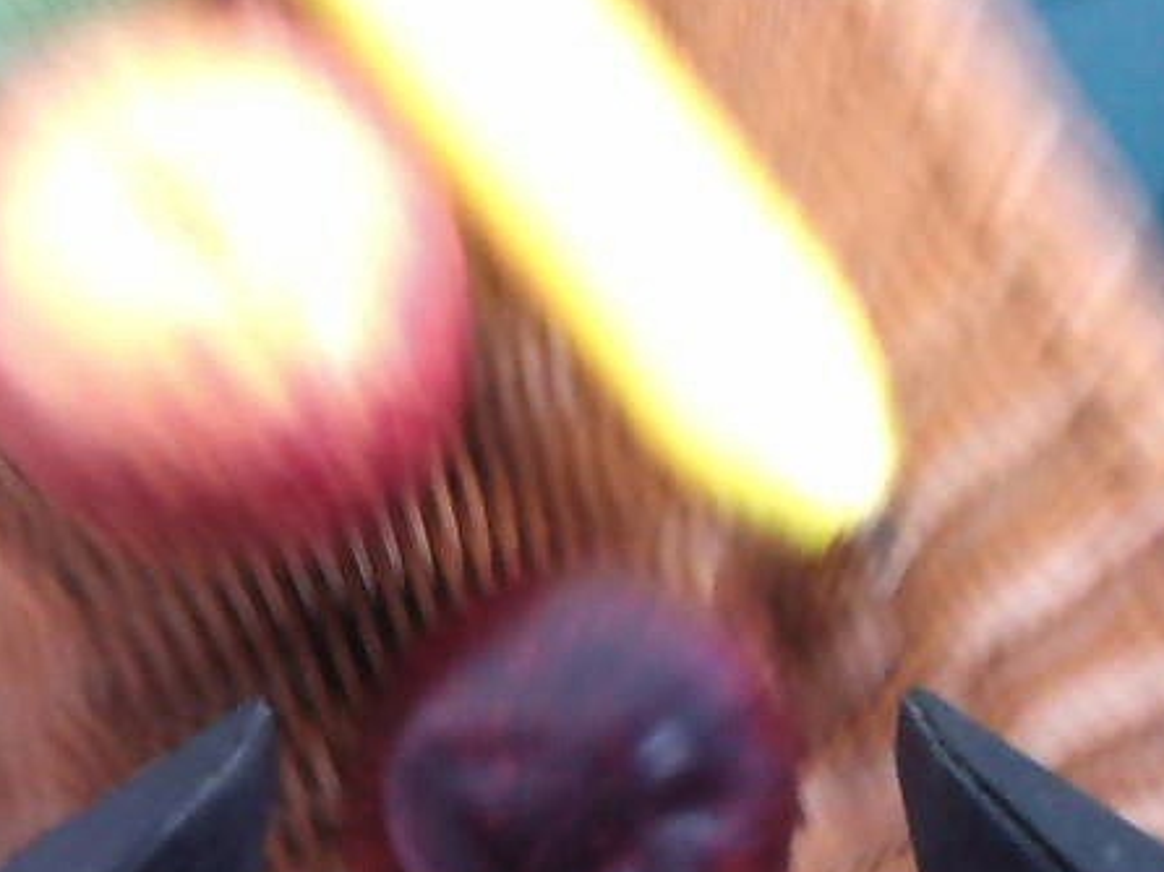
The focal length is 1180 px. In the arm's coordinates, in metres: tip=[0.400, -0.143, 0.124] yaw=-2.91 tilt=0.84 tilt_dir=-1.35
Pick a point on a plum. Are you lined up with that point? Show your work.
Plum: at (588, 836)
Spot straight below the gripper: (600, 765)
Offset right in the image ≈ -0.002 m
Offset up in the image ≈ -0.007 m
Image right, in the arm's axes = (cos(yaw), sin(yaw)) = (cos(-2.91), sin(-2.91)) = (-0.973, -0.230)
Image up, in the arm's axes = (-sin(yaw), cos(yaw)) = (0.230, -0.973)
Move = offset right * image right + offset up * image up = -0.002 * (-0.973, -0.230) + (-0.007) * (0.230, -0.973) = (0.000, 0.007) m
Goal = tip + move = (0.400, -0.143) + (0.000, 0.007) = (0.400, -0.136) m
Length of the move = sqrt(0.000^2 + 0.007^2) = 0.007 m
Lined up (within 0.02 m)? 0.007 < 0.02, so yes
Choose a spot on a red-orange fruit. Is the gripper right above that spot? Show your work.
Red-orange fruit: at (191, 275)
Spot straight below the gripper: (600, 765)
Offset right in the image ≈ -0.051 m
Offset up in the image ≈ 0.058 m
Image right, in the arm's axes = (cos(yaw), sin(yaw)) = (cos(-2.91), sin(-2.91)) = (-0.973, -0.230)
Image up, in the arm's axes = (-sin(yaw), cos(yaw)) = (0.230, -0.973)
Move = offset right * image right + offset up * image up = -0.051 * (-0.973, -0.230) + 0.058 * (0.230, -0.973) = (0.063, -0.045) m
Goal = tip + move = (0.400, -0.143) + (0.063, -0.045) = (0.463, -0.188) m
Length of the move = sqrt(0.063^2 + (-0.045)^2) = 0.077 m
Lined up (within 0.02 m)? 0.077 >= 0.02, so no
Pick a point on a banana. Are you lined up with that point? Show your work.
Banana: at (598, 181)
Spot straight below the gripper: (600, 765)
Offset right in the image ≈ 0.001 m
Offset up in the image ≈ 0.093 m
Image right, in the arm's axes = (cos(yaw), sin(yaw)) = (cos(-2.91), sin(-2.91)) = (-0.973, -0.230)
Image up, in the arm's axes = (-sin(yaw), cos(yaw)) = (0.230, -0.973)
Move = offset right * image right + offset up * image up = 0.001 * (-0.973, -0.230) + 0.093 * (0.230, -0.973) = (0.020, -0.091) m
Goal = tip + move = (0.400, -0.143) + (0.020, -0.091) = (0.420, -0.234) m
Length of the move = sqrt(0.020^2 + (-0.091)^2) = 0.093 m
Lined up (within 0.02 m)? 0.093 >= 0.02, so no
